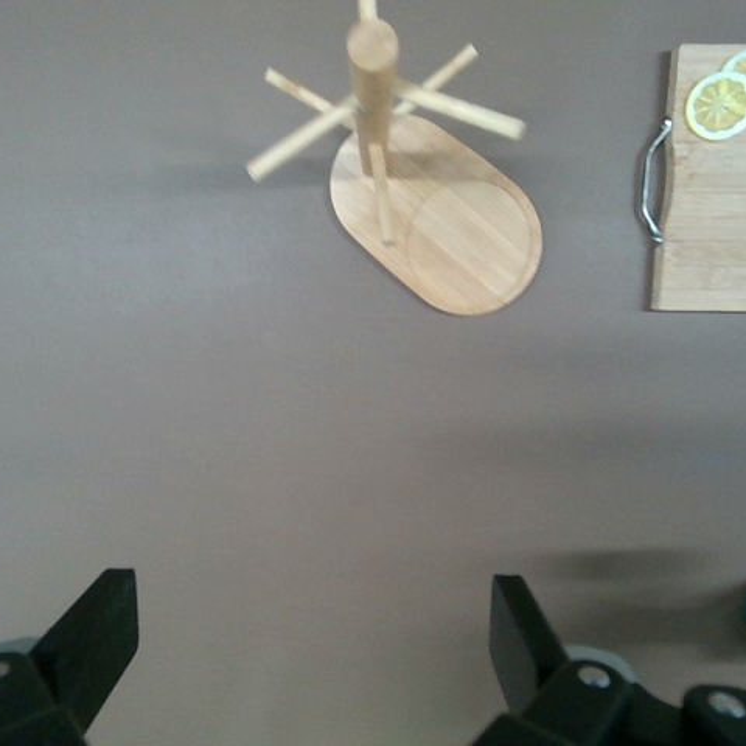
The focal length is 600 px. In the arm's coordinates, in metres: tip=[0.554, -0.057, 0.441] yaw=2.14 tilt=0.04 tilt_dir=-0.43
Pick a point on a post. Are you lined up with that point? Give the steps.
Post: pixel (373, 45)
Going straight down, the gripper lands at: (356, 393)
Gap right in the picture: about 0.019 m
Gap up in the picture: about 0.208 m
Picture right, in the arm's axes = (cos(yaw), sin(yaw)) = (cos(2.14), sin(2.14)) = (-0.539, 0.842)
Picture up, in the arm's axes = (-sin(yaw), cos(yaw)) = (-0.842, -0.539)
Move = gap right * picture right + gap up * picture up = 0.019 * (-0.539, 0.842) + 0.208 * (-0.842, -0.539) = (-0.185, -0.096) m
Goal = tip + move = (0.554, -0.057) + (-0.185, -0.096) = (0.369, -0.153) m
Length of the move = sqrt((-0.185)^2 + (-0.096)^2) = 0.208 m
Lined up (within 0.02 m)? 0.208 >= 0.02, so no
